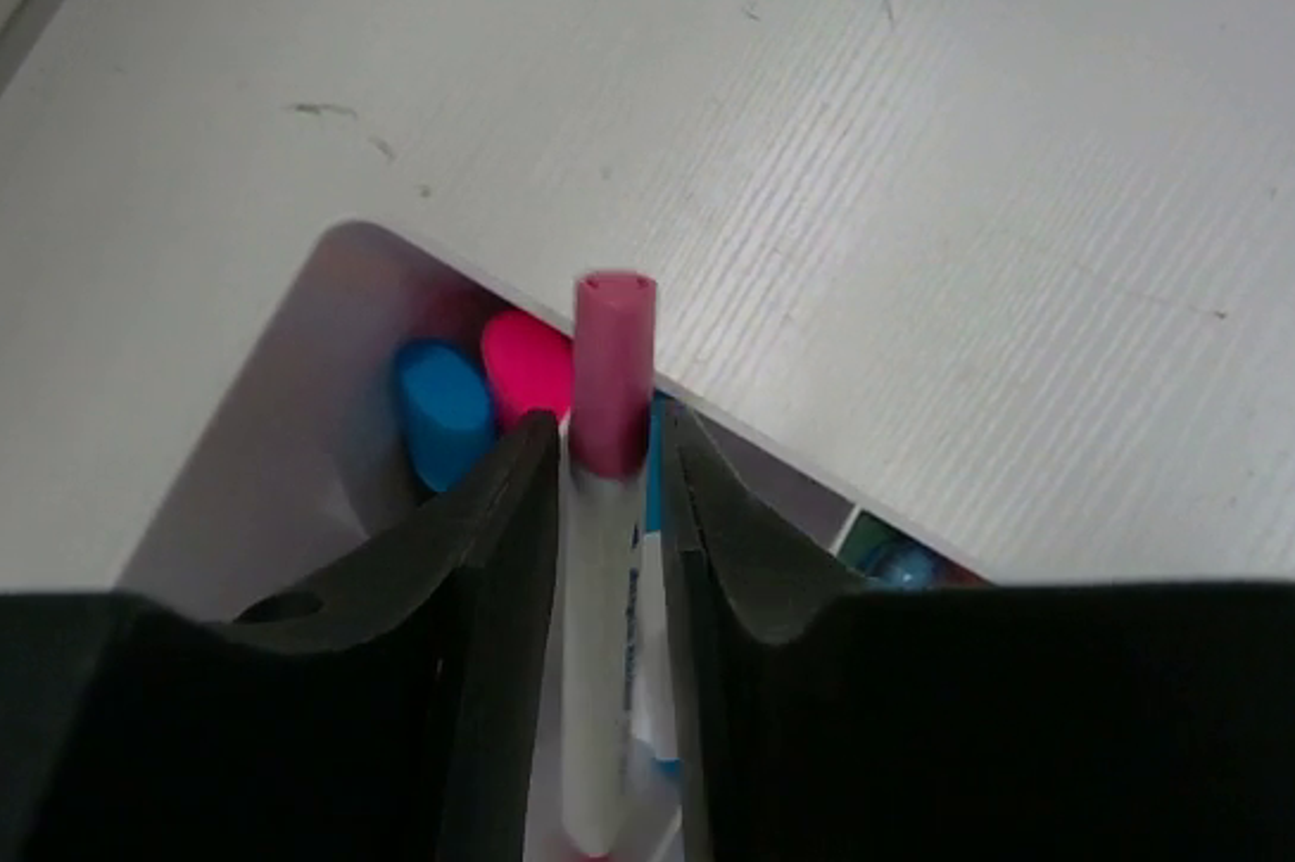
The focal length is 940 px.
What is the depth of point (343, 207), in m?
0.305
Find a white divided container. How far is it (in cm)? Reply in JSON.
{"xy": [269, 445], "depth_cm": 16.9}
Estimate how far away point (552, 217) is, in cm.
29.0
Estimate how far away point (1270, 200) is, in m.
0.247
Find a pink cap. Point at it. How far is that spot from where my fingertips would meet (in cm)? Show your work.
Where the fingertips would meet: at (608, 430), depth ≈ 14.9 cm
Pink cap: at (611, 355), depth ≈ 13.4 cm
Forward = object depth - fingertip depth = 13.4 - 14.9 = -1.5 cm
Right of the fingertips ≈ 0.1 cm
Down from the fingertips ≈ -1.3 cm
Distance = sqrt(forward^2 + right^2 + down^2) = sqrt((-1.5)^2 + 0.1^2 + (-1.3)^2) = 2.0 cm
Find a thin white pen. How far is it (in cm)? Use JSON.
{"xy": [599, 632], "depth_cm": 15.1}
